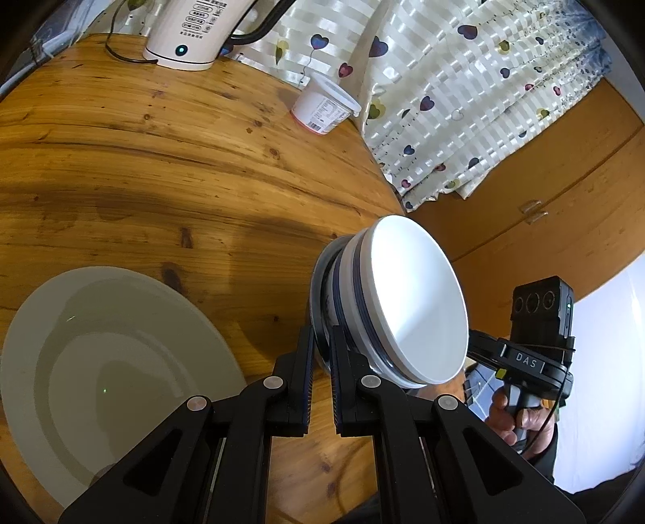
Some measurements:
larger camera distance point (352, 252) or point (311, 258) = Point (311, 258)
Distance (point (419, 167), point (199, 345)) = 104.2 centimetres
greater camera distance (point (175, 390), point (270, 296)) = Point (270, 296)
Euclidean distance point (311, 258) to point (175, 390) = 17.6 centimetres
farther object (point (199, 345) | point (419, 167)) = Point (419, 167)
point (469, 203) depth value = 91.9 centimetres
